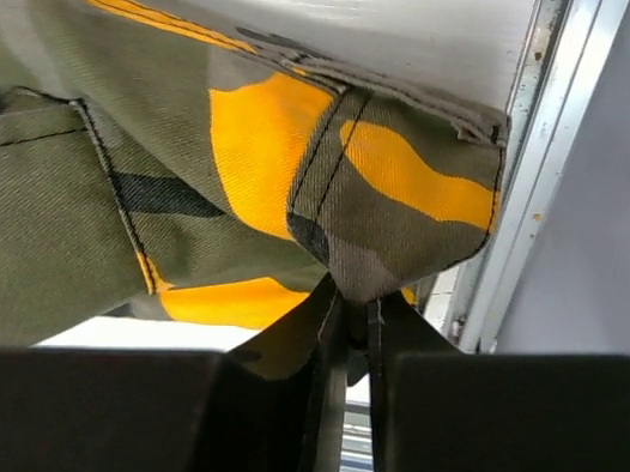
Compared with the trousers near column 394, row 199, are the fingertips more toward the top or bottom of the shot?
Bottom.
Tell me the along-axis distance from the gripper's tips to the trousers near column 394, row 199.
~0.5 cm.
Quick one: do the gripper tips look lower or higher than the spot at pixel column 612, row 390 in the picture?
Higher.
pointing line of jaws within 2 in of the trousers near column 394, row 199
Yes.
